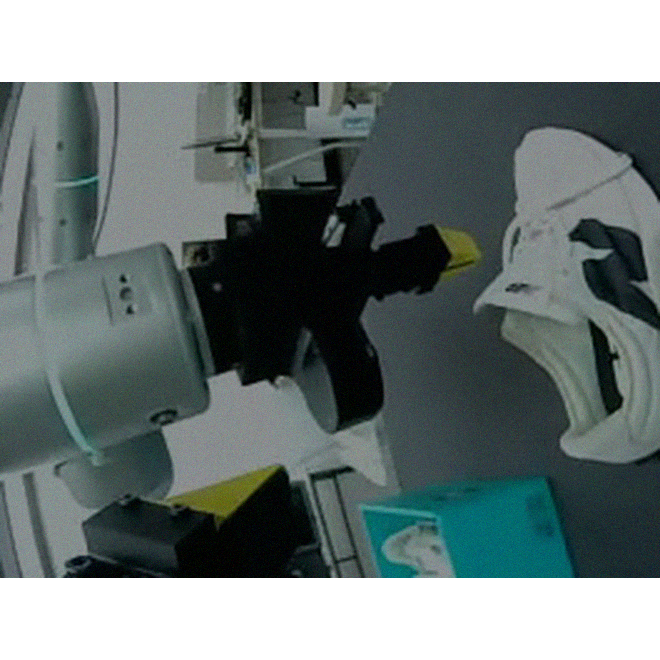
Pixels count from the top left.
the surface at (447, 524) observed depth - 20 in
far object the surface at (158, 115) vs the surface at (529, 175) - the surface at (158, 115)
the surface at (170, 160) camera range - 143 in
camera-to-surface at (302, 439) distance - 129 in
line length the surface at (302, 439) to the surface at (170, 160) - 85 in
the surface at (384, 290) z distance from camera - 13 in
